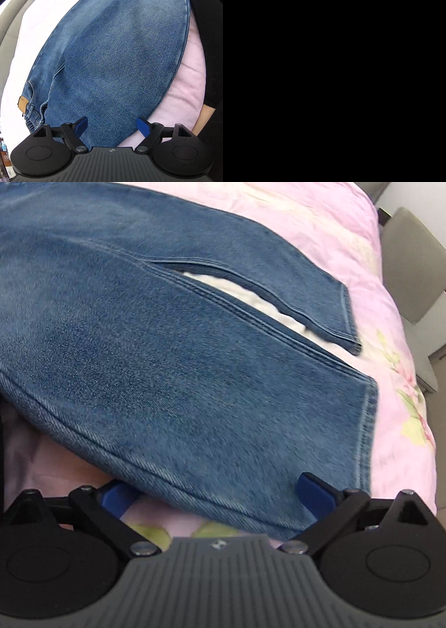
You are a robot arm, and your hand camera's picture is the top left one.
> Tell me the distance between the camera and the pink bedspread seen at column 188, row 87. Answer in centimetres.
12.9
> Which of the spot at pixel column 111, row 77 and the spot at pixel column 180, row 79 is at the greater distance from the camera?
spot at pixel column 111, row 77
> Of the spot at pixel column 78, row 62 and the spot at pixel column 55, row 33, which sits deeper in the scene?
spot at pixel column 55, row 33
> Distance of the spot at pixel column 116, row 28 from the lens (centimetres)?
17.1
> What distance separates the spot at pixel column 84, row 107 from the camera (centimetres)?
19.3
> what depth is the spot at pixel column 132, row 37 at
Answer in centimetres.
15.7
> distance from the spot at pixel column 55, row 33 to the pink bedspread seen at column 188, row 87 (centimetres)?
40.2
